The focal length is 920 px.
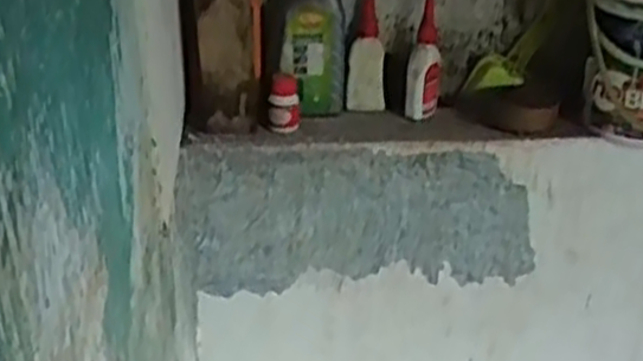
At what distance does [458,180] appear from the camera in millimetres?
1253

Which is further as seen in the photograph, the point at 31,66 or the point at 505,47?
the point at 505,47

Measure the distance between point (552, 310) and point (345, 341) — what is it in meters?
0.314

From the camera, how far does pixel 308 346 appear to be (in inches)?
53.97

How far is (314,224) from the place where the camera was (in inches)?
50.56

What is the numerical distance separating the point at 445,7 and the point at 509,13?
0.098 meters

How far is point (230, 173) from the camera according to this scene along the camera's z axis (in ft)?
4.032

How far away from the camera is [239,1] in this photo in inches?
45.56

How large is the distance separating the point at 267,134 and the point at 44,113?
30.17 inches

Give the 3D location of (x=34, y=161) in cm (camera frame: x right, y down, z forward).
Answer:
(-14.2, -0.9, 45.8)

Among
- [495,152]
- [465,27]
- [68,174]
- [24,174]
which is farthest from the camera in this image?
[465,27]

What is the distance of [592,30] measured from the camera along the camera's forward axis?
1.239 metres

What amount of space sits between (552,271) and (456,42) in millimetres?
371

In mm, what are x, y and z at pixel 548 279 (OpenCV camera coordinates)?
(332, 145, 1340)

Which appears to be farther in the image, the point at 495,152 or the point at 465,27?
the point at 465,27

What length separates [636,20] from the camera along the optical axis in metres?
1.166

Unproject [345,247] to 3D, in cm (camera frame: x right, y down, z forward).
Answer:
(3.4, 9.6, 130.9)

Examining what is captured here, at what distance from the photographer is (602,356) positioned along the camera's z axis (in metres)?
1.426

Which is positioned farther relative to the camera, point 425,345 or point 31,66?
point 425,345

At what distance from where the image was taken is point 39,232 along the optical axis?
46.0cm

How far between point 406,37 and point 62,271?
0.892m

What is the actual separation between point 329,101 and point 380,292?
11.41 inches

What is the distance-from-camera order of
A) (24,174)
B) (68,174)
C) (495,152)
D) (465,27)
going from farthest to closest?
(465,27) → (495,152) → (68,174) → (24,174)
